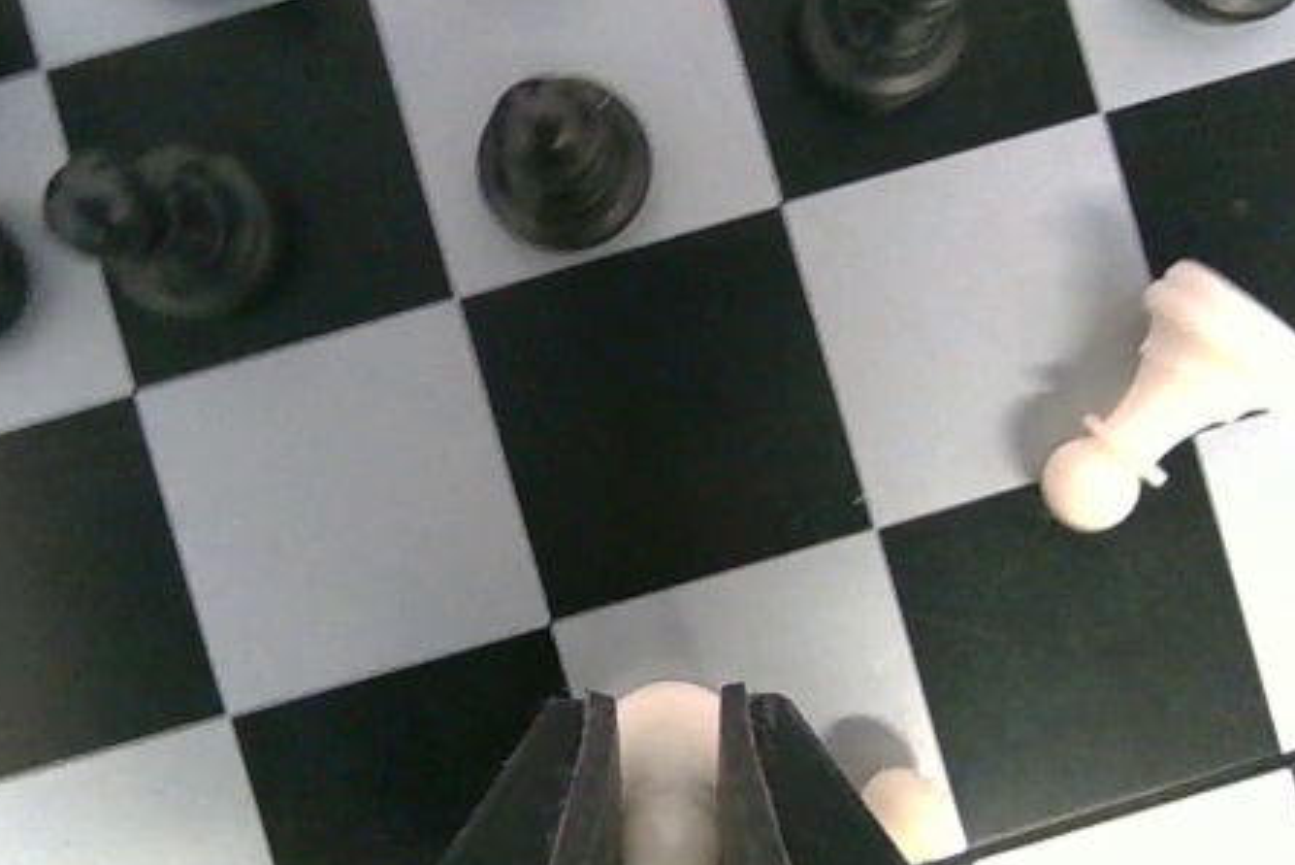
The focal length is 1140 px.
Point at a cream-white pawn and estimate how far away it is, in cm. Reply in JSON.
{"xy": [1223, 359], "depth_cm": 9.5}
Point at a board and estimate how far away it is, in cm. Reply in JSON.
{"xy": [144, 636], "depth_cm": 10.7}
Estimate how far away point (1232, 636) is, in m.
0.11
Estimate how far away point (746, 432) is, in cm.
10.7
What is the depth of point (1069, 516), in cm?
10.3
